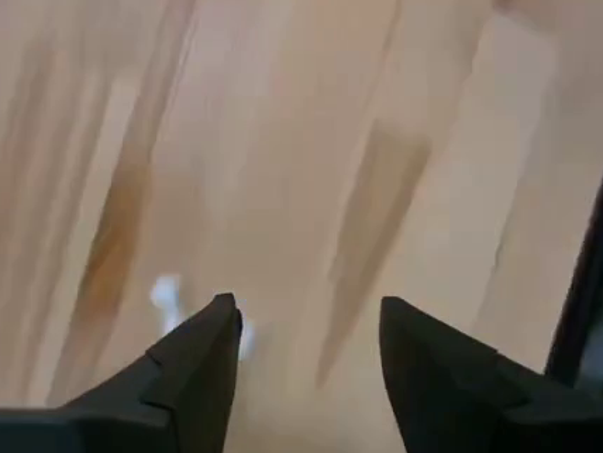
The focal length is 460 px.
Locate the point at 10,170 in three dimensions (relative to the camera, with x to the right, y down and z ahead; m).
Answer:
(-0.100, -0.020, 0.151)

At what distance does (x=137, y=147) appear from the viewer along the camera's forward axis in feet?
0.54

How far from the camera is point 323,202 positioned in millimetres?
191

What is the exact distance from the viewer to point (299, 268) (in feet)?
0.62

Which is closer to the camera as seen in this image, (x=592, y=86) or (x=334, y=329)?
(x=334, y=329)

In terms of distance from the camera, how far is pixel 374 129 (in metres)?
0.20

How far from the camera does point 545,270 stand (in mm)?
234

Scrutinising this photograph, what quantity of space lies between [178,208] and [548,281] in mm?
186

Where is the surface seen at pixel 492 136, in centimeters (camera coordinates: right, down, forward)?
(8.8, -4.2, 21.9)

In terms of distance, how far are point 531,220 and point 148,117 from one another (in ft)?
0.60

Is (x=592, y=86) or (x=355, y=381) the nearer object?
(x=355, y=381)

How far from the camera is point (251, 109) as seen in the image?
0.587 feet

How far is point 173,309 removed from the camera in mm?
172

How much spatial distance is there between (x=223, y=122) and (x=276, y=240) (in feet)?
0.17

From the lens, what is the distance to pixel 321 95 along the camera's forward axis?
18.9 centimetres

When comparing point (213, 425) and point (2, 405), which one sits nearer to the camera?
point (213, 425)

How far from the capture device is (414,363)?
0.272ft

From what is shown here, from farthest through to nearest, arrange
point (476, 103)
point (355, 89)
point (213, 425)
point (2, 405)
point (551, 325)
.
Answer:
1. point (551, 325)
2. point (476, 103)
3. point (355, 89)
4. point (2, 405)
5. point (213, 425)

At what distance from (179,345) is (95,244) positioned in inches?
4.06

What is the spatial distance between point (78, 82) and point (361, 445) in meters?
0.19

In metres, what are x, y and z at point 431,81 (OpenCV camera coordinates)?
(0.057, -0.064, 0.206)

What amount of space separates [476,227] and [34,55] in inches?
7.68

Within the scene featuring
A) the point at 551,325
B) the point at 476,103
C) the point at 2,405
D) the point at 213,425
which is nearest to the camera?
the point at 213,425
